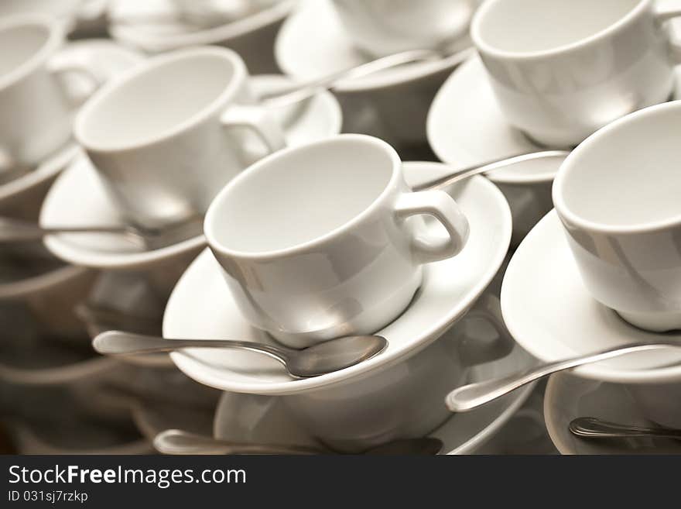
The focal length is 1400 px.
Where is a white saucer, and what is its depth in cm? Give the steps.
Position in the image: (405, 333)
Opposite edges: (172, 358), (507, 246)
Size in pixels = √((507 - 172)² + (358 - 246)²) = 353 px
Actual size ≈ 15.0 cm
Depth = focal length × actual size / size in pixels = 1400 × 15.0 / 353 = 59.5 cm
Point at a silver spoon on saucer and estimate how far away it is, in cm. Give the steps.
Position in the image: (282, 354)
Opposite edges: (92, 342), (380, 352)
Size in pixels = √((380 - 92)² + (352 - 342)²) = 288 px
Actual size ≈ 11.8 cm
Depth = focal length × actual size / size in pixels = 1400 × 11.8 / 288 = 57.4 cm
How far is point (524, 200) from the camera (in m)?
0.627
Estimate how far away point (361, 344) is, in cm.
56.8
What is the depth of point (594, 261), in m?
0.525
